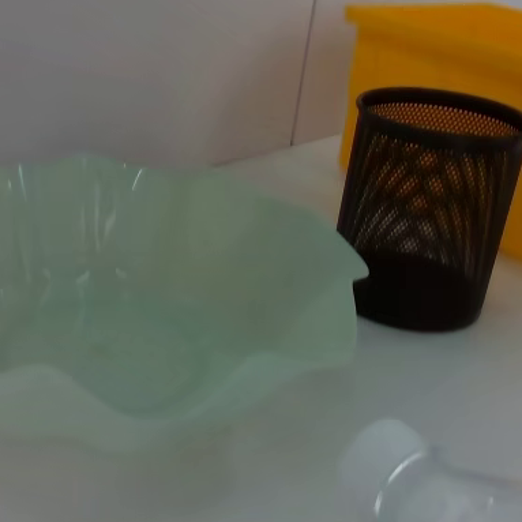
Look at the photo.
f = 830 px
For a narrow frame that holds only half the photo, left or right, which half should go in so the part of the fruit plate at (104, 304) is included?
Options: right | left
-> left
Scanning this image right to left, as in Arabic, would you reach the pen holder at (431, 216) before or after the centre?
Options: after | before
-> before
